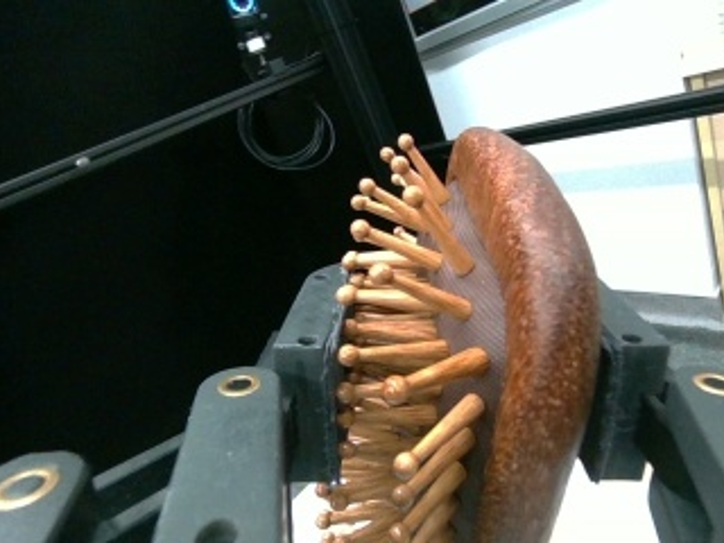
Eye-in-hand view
Q: Locate the hairbrush and estimate the distance from the camera (meters).
A: (492, 363), 0.08 m
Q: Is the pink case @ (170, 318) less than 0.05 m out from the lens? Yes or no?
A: I can't see the pink case here.
Q: Estimate how far the spot at pixel (363, 75) lies from the spot at pixel (707, 213) in the physical scene. Answer in meters. Reply in plain English.
A: As the crow flies, the spot at pixel (707, 213) to the spot at pixel (363, 75) is 0.96 m.
Q: Along the viewing direction, how far away is the spot at pixel (16, 426) (meters)? Reply in plain English.
A: The depth of the spot at pixel (16, 426) is 1.08 m.
